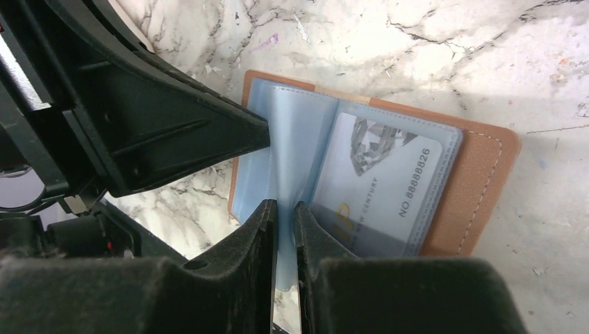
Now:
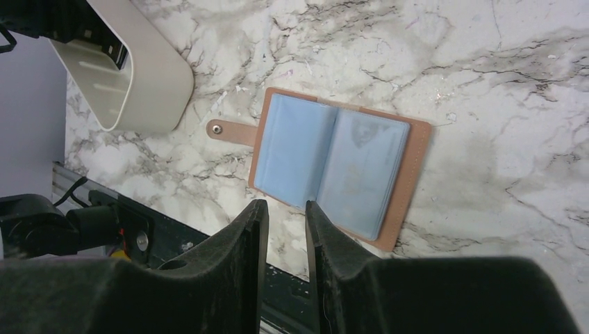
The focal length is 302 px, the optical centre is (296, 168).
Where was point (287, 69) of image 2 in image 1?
[270, 33]
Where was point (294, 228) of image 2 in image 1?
hidden
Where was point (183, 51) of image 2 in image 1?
[142, 20]
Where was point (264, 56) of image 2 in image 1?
[237, 15]
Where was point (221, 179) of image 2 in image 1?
[200, 196]
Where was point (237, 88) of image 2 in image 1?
[207, 68]
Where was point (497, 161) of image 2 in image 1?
out of view
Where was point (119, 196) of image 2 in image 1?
[107, 203]
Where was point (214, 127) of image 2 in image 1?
hidden
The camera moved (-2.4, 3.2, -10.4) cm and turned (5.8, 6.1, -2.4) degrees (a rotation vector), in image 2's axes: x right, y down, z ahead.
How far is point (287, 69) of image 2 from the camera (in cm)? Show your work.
In image 1: (270, 33)
Lens distortion: small
Without the rotation = (270, 33) rotated by (-5.8, -6.1, 2.4) degrees = (244, 65)
Parallax in x = 244 − 287 = -43 px
Pixels from centre = 244 − 296 = -52 px
Depth = (focal length × move right − pixels from centre × move ahead) / parallax = (302 × (-2.4) − (-52) × (-10.4)) / (-43) = (-724.8 − 540.8) / (-43) = -1265.6 / (-43) = 29.4 cm
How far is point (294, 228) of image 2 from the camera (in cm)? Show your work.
In image 1: hidden, so can't triangulate
Estimated depth ≈ 29.3 cm
